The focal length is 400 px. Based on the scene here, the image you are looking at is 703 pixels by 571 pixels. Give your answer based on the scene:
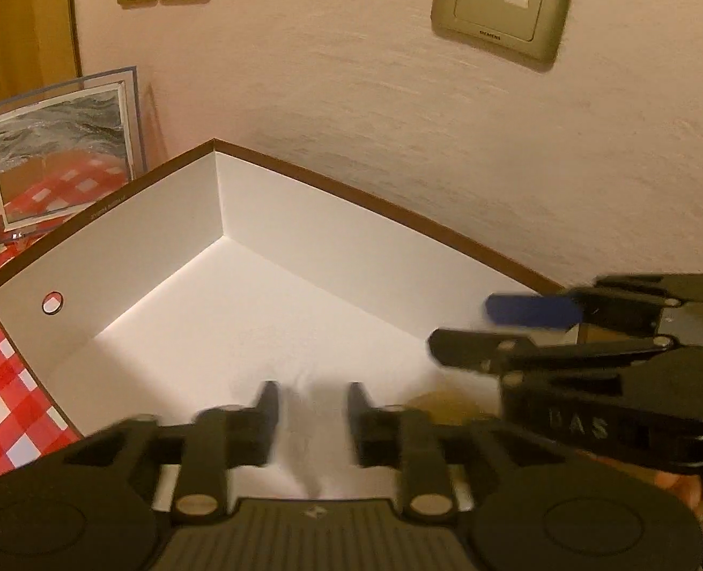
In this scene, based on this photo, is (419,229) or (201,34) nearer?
(419,229)

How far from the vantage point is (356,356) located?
33.1 centimetres

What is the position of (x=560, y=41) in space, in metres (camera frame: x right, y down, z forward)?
(0.132, -0.150, 0.188)

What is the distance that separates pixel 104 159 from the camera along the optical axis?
37.9cm

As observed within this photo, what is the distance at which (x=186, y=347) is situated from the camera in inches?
12.28

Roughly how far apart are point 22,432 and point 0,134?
33.6 centimetres

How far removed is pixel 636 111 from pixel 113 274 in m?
0.408

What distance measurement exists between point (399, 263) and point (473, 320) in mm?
73

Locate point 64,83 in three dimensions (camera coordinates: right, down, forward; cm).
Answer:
(-31.5, -23.2, 32.0)

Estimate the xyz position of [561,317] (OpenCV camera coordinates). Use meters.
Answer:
(0.102, 0.015, 0.174)

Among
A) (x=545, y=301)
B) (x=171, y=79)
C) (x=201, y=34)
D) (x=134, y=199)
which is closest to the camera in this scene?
(x=545, y=301)

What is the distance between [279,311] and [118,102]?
0.986ft

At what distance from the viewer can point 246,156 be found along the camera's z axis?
1.075 ft

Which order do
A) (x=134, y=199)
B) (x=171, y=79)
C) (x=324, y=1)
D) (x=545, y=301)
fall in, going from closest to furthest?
(x=545, y=301)
(x=324, y=1)
(x=134, y=199)
(x=171, y=79)

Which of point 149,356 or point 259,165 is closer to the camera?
point 149,356

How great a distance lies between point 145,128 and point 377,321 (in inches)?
14.91

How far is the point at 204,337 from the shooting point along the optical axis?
1.058 feet

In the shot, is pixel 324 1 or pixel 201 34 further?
pixel 201 34

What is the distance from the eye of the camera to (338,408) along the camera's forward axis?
0.294 meters

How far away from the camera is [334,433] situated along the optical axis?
27.7 centimetres

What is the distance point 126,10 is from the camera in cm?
33.4

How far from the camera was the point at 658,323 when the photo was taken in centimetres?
13.7

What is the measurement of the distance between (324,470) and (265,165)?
24.7 cm
